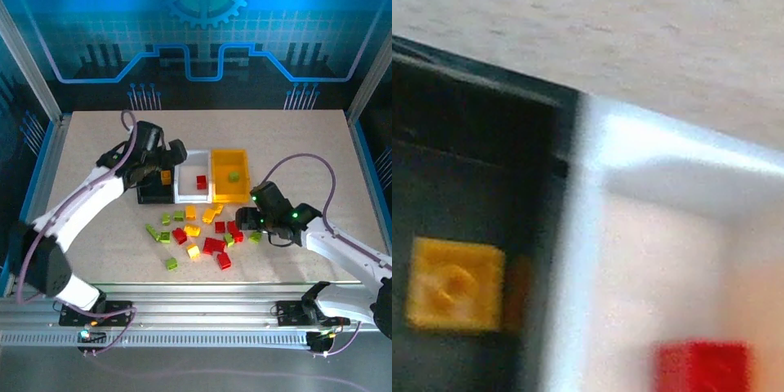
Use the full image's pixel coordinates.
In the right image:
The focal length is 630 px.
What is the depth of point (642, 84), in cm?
35.2
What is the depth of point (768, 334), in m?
0.295
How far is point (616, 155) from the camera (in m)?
0.279
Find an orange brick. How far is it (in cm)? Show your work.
Pixel: (455, 284)
Opposite edges: (410, 282), (501, 289)
Apparent span = √((501 - 410)² + (289 - 282)²) = 91 px
Actual span ≈ 3.5 cm
Depth = focal length × actual span / apparent span = 630 × 3.5 / 91 = 24.2 cm
